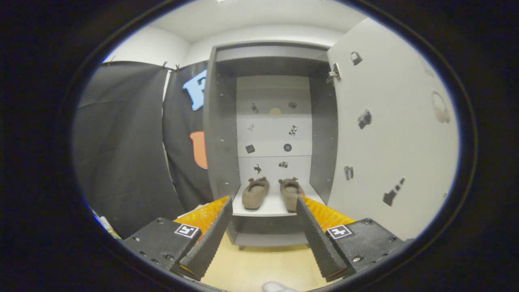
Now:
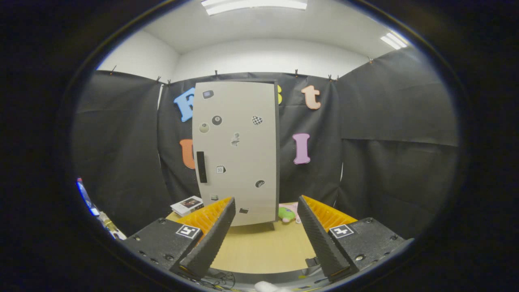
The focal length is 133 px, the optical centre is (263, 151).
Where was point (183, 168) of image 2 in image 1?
[195, 168]
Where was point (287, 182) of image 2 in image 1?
hidden
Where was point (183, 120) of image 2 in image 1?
[194, 108]
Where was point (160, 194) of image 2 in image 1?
[168, 199]
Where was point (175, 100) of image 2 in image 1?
[184, 86]
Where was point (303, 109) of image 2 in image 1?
hidden
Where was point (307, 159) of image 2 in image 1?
hidden
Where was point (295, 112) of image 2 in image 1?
hidden
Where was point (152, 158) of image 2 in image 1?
[157, 156]
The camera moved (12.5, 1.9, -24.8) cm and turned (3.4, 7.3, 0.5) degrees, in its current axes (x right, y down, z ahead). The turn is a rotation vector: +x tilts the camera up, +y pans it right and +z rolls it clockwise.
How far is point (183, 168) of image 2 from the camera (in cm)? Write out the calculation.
In image 1: (195, 168)
Lens distortion: too large to triangulate
Depth ≈ 103.8 cm
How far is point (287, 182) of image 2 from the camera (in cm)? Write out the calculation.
In image 1: hidden, so can't triangulate
Depth ≈ 121.5 cm
